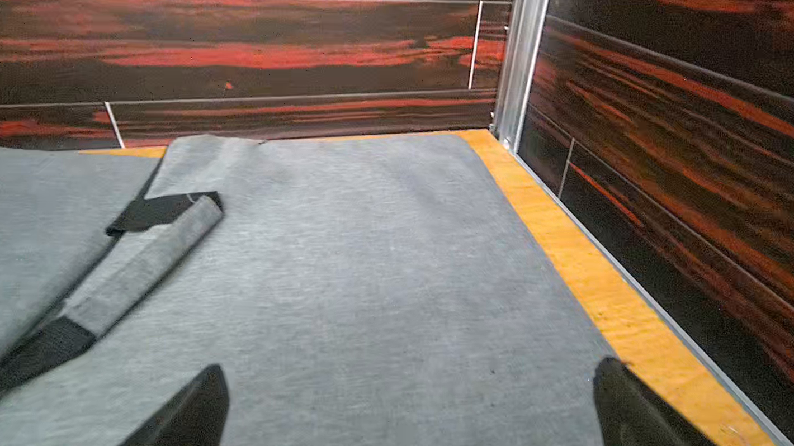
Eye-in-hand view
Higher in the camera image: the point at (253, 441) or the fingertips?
the fingertips
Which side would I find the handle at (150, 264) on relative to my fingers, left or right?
left
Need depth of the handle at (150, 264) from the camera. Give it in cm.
23 centimeters
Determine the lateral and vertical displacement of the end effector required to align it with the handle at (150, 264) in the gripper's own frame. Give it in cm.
15 centimeters left; 6 centimeters down
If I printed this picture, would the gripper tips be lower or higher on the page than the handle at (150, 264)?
lower
